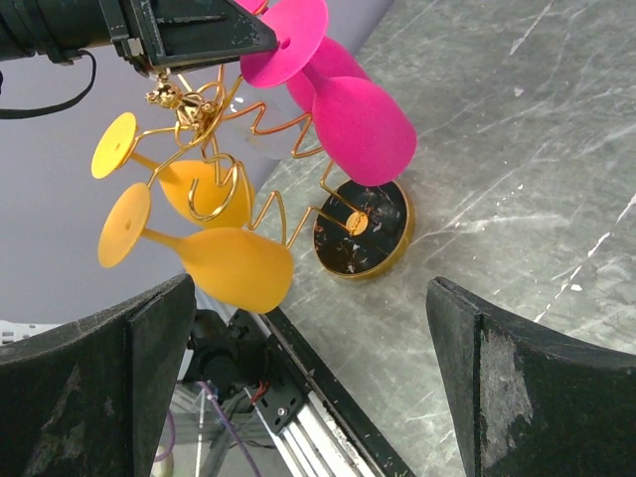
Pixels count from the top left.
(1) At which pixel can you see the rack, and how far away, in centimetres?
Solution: (214, 114), 34 centimetres
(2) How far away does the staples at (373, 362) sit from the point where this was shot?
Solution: The camera can't see the staples from here.
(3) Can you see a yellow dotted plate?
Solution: no
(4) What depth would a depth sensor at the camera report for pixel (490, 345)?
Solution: In this image, the depth of pixel (490, 345) is roughly 10 centimetres.
